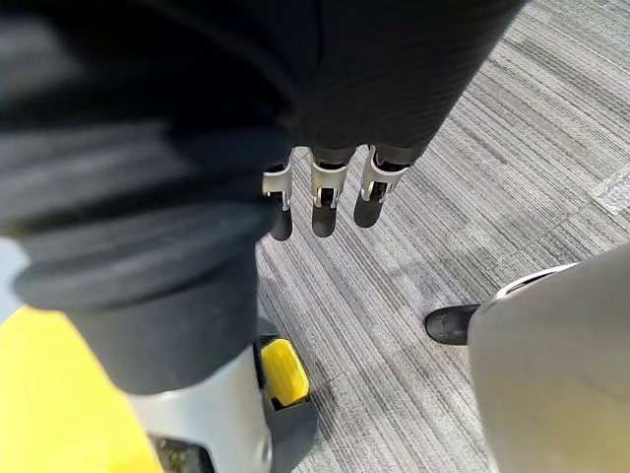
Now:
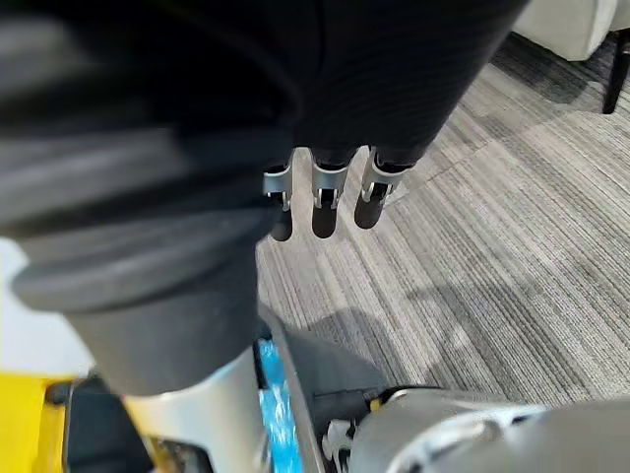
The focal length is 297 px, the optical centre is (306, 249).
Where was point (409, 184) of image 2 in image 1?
hidden
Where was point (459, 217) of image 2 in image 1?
hidden
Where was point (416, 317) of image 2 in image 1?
[295, 277]
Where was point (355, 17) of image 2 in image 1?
on the gripper
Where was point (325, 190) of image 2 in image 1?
on the gripper
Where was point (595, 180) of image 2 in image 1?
hidden
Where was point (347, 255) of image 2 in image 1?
hidden
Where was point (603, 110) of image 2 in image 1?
hidden
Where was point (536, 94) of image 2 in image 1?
hidden
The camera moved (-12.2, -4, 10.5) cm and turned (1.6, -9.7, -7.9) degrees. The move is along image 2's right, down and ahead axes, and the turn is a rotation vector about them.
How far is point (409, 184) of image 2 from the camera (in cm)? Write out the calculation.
In image 1: hidden, so can't triangulate
Estimated depth ~ 62.1 cm
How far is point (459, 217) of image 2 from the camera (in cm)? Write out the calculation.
In image 1: hidden, so can't triangulate
Estimated depth ~ 54.9 cm
